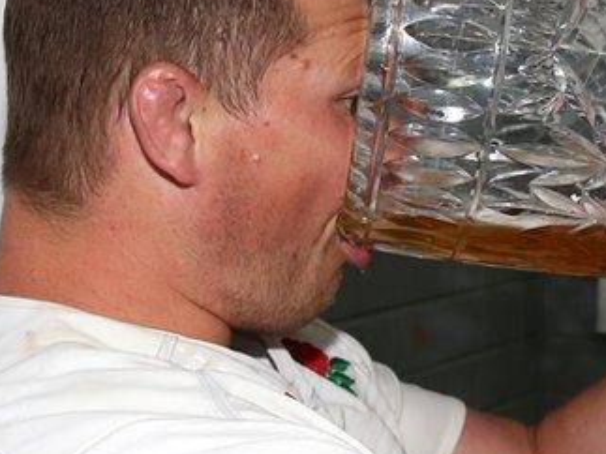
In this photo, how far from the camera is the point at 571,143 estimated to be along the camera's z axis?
860 millimetres

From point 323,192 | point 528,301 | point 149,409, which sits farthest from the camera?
point 528,301

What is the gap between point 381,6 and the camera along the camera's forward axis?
2.73 feet

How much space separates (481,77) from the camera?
84 cm

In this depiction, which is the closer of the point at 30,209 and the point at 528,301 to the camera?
the point at 30,209

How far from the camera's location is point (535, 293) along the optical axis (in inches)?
106

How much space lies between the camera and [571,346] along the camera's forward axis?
2.71 metres

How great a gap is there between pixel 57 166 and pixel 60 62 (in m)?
0.06

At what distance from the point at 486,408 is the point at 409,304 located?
1.18ft

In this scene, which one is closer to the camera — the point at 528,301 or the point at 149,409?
the point at 149,409

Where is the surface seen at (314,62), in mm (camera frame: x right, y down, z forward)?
(8, -98, 882)

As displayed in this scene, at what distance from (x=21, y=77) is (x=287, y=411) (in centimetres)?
28

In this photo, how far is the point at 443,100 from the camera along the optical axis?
840 mm

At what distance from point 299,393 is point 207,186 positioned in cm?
21

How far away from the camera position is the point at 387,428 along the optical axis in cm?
114

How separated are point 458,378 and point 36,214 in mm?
1590

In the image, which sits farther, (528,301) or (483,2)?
(528,301)

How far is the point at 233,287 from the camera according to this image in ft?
3.01

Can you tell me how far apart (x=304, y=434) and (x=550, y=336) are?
2035 millimetres

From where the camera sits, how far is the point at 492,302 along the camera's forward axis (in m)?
2.53

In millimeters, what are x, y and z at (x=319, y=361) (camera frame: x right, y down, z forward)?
(14, 111, 1203)

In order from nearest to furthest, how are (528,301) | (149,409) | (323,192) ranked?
1. (149,409)
2. (323,192)
3. (528,301)

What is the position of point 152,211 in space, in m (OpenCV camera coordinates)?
(-0.09, -0.01, 0.89)
